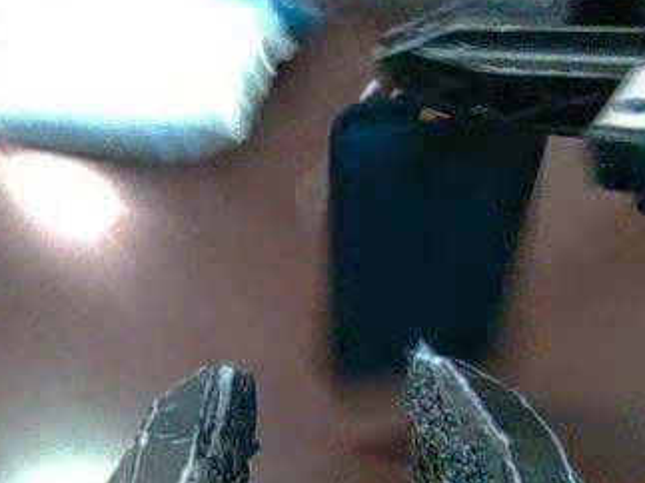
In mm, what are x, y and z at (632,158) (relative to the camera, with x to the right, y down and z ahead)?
(58, -15, 160)

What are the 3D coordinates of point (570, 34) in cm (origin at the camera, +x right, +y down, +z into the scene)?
(5.5, -4.7, 19.2)

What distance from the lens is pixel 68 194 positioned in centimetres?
38.3

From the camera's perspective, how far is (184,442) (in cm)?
8.8

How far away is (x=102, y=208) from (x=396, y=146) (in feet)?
0.645

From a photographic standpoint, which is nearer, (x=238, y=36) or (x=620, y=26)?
(x=620, y=26)

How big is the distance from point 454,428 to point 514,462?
0.013 m

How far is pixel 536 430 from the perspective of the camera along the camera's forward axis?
8.9cm

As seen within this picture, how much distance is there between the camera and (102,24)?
0.436 m

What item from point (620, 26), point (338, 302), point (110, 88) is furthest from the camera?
point (110, 88)

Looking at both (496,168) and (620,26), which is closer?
(620,26)

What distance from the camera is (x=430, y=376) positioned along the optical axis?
0.109 metres

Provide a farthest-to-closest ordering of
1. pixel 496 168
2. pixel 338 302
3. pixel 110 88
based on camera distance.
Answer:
pixel 110 88
pixel 338 302
pixel 496 168

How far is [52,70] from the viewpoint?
0.418m

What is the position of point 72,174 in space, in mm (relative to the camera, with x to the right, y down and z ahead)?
(-124, -33, 394)

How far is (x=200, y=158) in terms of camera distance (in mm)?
394

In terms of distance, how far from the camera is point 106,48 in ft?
1.378

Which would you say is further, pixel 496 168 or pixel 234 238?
pixel 234 238

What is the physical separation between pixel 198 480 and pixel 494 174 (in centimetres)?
15.9

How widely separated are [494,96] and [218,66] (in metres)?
0.226

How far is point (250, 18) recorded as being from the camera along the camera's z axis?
430 millimetres
